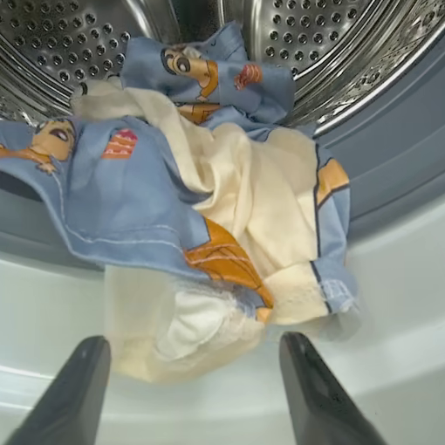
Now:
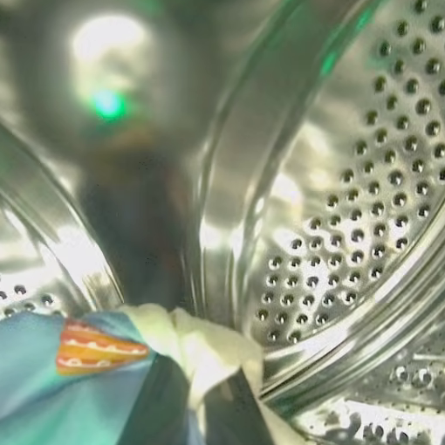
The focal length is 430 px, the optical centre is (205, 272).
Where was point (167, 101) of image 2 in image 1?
out of view
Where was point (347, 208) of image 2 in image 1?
out of view
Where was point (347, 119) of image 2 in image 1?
out of view
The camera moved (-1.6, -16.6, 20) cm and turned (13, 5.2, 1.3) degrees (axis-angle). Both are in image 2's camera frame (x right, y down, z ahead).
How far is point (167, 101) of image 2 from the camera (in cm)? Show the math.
In image 1: out of view, so can't triangulate
Depth ≈ 24.5 cm
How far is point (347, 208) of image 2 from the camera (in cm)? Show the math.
In image 1: out of view, so can't triangulate
Depth ≈ 28.4 cm
